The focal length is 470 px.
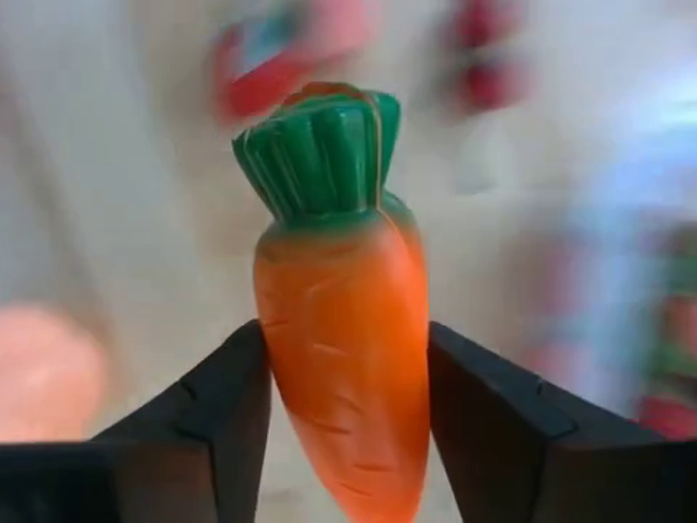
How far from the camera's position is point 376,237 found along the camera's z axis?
8.9cm

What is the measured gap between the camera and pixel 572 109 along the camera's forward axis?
0.224 m

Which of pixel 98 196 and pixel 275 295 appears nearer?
pixel 275 295

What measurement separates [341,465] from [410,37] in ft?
0.598

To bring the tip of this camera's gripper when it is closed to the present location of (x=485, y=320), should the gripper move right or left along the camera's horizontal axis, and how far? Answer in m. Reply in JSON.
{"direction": "right", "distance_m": 0.060}

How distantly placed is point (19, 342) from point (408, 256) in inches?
5.41

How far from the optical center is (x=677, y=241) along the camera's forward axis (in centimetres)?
22.5

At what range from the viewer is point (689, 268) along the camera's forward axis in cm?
22.6

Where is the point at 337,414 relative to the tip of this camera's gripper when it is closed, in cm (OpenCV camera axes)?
(-0.5, 1.2, -1.3)

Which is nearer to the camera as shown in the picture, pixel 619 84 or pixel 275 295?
pixel 275 295

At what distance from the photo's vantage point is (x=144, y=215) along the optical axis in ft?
0.635

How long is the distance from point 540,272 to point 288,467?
0.143m

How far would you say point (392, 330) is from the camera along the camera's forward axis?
9.0 cm

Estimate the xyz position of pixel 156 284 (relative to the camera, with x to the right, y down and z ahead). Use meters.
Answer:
(-0.082, 0.010, 0.195)

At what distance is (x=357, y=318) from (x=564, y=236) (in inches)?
6.49

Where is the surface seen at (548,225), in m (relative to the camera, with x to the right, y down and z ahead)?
(0.091, -0.016, 0.222)

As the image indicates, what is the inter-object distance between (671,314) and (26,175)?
0.943ft

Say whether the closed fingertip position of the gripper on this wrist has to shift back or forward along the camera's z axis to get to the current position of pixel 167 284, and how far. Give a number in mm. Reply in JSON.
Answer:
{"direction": "forward", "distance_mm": 87}

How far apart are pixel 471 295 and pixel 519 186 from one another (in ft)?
0.180

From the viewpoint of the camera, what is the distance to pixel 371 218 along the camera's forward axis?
9.0 centimetres

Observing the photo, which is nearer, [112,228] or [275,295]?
[275,295]

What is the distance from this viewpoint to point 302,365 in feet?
0.308

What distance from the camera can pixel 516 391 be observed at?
73mm

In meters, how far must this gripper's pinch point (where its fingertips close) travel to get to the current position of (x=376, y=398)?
0.018

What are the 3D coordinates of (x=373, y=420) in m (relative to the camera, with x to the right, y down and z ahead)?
(0.005, 0.032, 0.095)
